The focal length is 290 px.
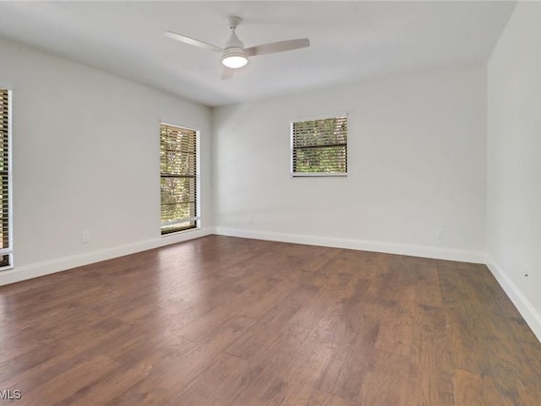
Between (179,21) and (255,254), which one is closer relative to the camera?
(179,21)

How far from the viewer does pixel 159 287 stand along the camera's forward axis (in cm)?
288

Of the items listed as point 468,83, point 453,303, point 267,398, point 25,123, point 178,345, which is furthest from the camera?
point 468,83

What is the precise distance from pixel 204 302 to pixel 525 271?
260 centimetres

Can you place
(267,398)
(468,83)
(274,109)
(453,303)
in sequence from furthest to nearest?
(274,109)
(468,83)
(453,303)
(267,398)

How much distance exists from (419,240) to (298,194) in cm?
195

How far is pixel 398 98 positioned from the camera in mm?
4177

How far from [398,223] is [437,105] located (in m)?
1.68

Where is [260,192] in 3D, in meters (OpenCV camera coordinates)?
(-0.19, -0.19, 5.37)

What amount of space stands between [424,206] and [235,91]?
133 inches

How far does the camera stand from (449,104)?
3.89m

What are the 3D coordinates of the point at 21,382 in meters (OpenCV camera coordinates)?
(-1.32, 0.95, 1.48)

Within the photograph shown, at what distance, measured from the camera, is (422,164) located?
4076mm

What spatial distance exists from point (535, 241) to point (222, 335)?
2.30m

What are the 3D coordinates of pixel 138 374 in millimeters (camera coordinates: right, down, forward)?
(-733, 946, 1574)

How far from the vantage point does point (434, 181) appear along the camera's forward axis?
402 centimetres

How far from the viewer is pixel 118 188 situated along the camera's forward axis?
4069 millimetres

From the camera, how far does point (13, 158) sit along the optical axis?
9.73ft

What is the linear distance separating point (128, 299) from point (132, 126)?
2722 millimetres

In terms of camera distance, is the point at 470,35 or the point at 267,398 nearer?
the point at 267,398

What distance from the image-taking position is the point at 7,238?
2.98 metres

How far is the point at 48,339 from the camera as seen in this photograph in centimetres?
189

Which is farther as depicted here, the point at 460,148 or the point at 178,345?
the point at 460,148
